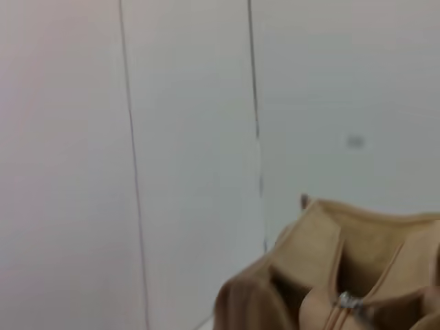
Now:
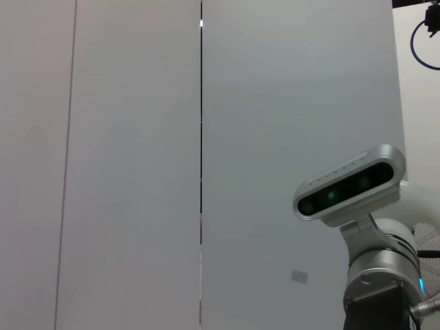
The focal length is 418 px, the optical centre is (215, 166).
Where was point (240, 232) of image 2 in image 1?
[294, 106]
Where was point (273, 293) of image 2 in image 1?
[329, 160]
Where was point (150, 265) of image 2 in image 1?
[211, 141]
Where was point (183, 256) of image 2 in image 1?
[241, 133]
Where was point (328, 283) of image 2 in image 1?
[384, 145]
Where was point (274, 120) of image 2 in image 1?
out of view
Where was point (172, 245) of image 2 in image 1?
[229, 123]
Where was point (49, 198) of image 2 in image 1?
[114, 81]
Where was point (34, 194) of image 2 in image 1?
[100, 78]
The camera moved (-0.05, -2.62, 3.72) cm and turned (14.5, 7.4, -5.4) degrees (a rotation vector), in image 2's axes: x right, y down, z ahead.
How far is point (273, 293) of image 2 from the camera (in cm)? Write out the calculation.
Match in image 1: (329, 160)
Lens distortion: small
Without the rotation = (329, 160) rotated by (-14.5, -7.4, 5.4) degrees = (270, 275)
Disparity in y = 275 − 293 = -18 px
Pixels from centre = 275 − 166 = 109 px
Depth = (focal length × move down − pixels from centre × move ahead) ÷ disparity = (418 × (-2.62) − 109 × 3.72) ÷ (-18) = (-1095.16 − 405.48) ÷ (-18) = -1500.64 ÷ (-18) = 83.4 cm
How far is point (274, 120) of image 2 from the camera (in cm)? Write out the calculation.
Match in image 1: out of view, so can't triangulate
Estimated depth ≈ 90.2 cm
